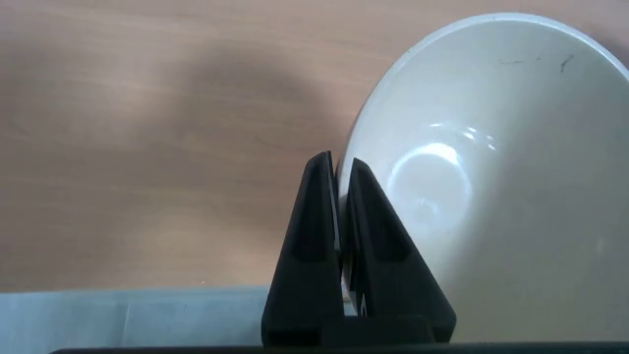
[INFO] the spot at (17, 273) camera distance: 16.4 cm
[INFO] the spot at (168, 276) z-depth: 18.6 cm
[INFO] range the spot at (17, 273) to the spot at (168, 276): 7.3 cm
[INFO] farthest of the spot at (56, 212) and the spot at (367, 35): the spot at (367, 35)
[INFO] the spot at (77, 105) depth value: 19.8 cm
